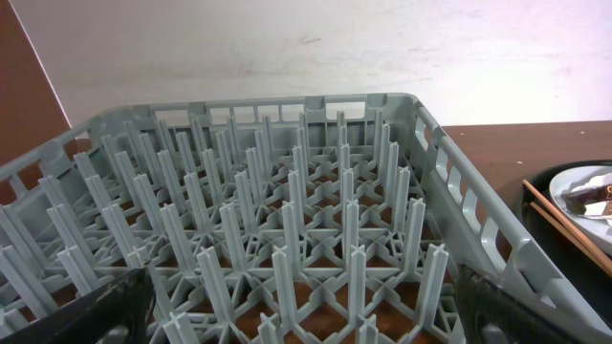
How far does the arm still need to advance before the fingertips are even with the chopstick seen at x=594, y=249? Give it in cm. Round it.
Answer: About 16 centimetres
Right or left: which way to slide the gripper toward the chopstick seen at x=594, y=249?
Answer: Right
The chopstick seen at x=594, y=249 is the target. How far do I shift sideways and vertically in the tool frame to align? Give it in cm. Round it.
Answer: Right 27 centimetres, down 12 centimetres
